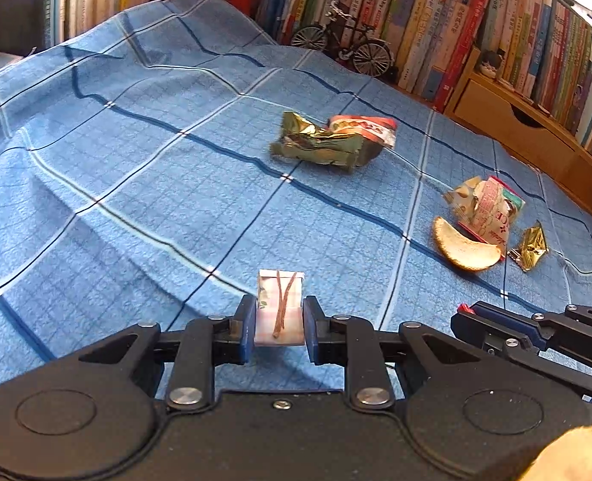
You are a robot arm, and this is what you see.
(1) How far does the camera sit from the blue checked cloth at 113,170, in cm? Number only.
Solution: 22.7
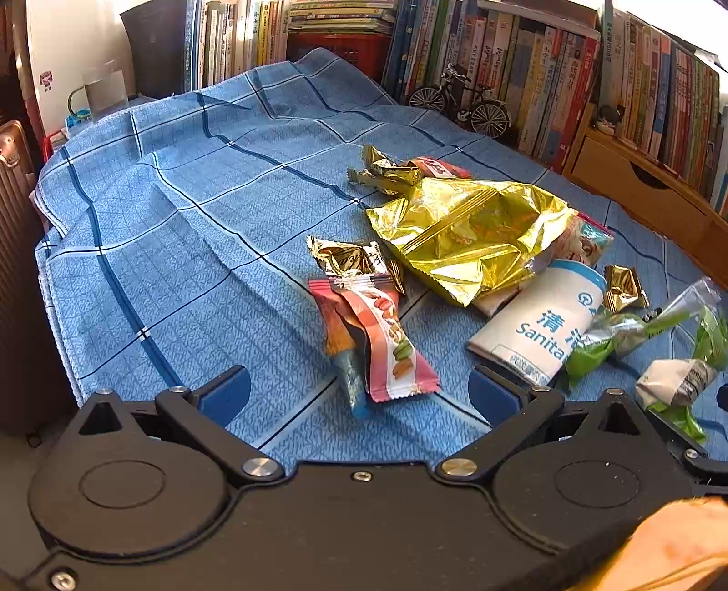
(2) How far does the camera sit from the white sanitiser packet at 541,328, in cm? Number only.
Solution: 19.2
